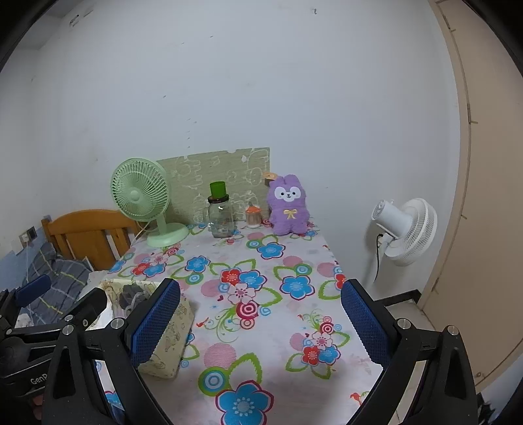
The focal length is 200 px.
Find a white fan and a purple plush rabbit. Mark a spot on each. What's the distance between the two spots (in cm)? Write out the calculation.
White fan: at (409, 226), depth: about 61.6 cm
Purple plush rabbit: at (286, 196), depth: about 68.0 cm
Offset across the image: about 49.2 cm
Depth offset = 68.0 - 61.6 = 6.4 cm
Straight-line distance = sqrt(offset across the image^2 + depth offset^2) = sqrt(49.2^2 + 6.4^2) = 49.6 cm
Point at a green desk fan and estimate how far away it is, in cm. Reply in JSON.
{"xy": [140, 191], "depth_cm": 52.6}
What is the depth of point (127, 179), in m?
0.509
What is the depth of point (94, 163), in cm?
68.5
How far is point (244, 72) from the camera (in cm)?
57.8
